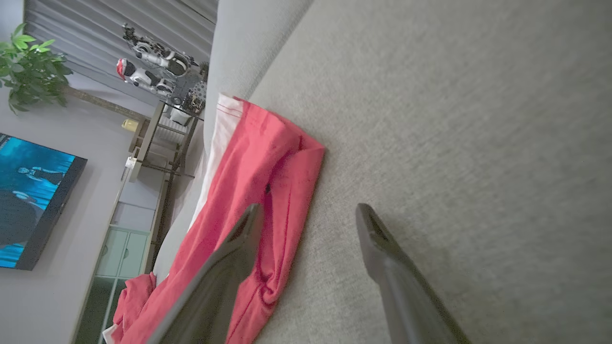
the shorts at (248, 191) further than 330 millimetres from cam
(Y/N) Answer: N.
Relative to the camera, is pixel (61, 217) farther off than pixel (244, 133)? (Y/N) Answer: Y.
Camera-to-pixel (472, 330) range in mm? Answer: 75 millimetres.
depth check: pixel (86, 188) vs pixel (117, 163), which is farther Answer: Pixel (117, 163).
Which one's nearer, pixel (488, 72) or pixel (289, 77)? Answer: Pixel (488, 72).
I need the actual distance from pixel (472, 330) to the shorts at (248, 191), not the on-screen one. (Unit: mm) Answer: 136 millimetres.
